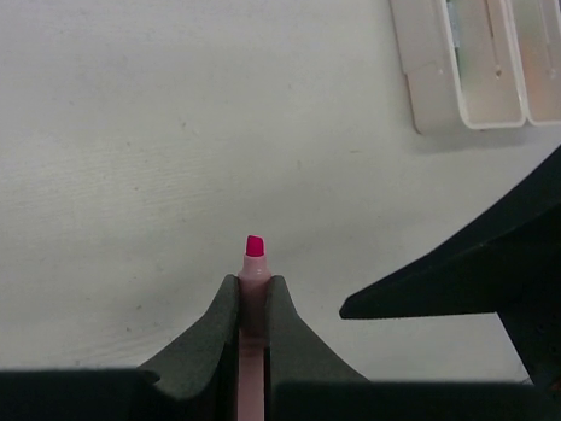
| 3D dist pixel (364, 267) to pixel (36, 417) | 395mm |
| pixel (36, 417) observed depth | 32mm |
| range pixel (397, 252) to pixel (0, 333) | 321mm |
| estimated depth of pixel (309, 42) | 413mm |
